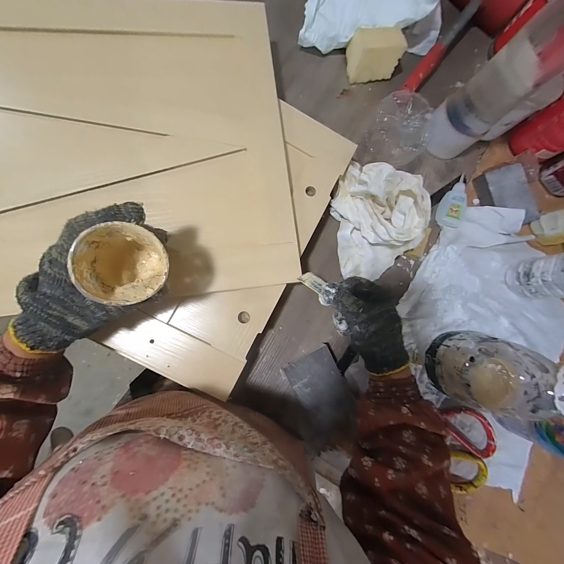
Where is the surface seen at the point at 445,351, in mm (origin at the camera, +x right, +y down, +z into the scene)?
(233, 99, 343)

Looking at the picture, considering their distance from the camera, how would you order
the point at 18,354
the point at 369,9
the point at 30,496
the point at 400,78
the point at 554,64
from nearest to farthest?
1. the point at 30,496
2. the point at 18,354
3. the point at 554,64
4. the point at 369,9
5. the point at 400,78

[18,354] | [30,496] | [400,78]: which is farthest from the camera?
[400,78]

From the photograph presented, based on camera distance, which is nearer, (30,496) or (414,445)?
(30,496)

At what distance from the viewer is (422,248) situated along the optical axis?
0.368m

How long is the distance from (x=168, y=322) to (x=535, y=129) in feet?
2.071

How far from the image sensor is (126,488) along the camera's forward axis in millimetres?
154

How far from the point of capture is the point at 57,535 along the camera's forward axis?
0.435 ft

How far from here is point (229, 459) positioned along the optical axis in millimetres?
192

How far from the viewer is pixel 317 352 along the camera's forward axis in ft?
1.099

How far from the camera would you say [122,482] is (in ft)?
0.512

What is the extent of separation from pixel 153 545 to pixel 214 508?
0.038 m

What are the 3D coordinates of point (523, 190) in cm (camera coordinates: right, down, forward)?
(40.3, -15.2, 40.3)

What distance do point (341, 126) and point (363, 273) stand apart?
0.243 meters

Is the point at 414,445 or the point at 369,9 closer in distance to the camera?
the point at 414,445

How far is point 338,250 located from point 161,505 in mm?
332

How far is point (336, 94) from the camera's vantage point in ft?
1.311

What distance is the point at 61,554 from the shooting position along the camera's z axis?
127 millimetres

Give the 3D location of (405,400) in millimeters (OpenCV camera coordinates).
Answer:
(140, 134, 272)

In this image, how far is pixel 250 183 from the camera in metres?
0.300

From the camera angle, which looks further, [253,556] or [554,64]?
[554,64]

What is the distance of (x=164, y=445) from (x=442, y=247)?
44.4cm

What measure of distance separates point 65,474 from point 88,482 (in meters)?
0.021
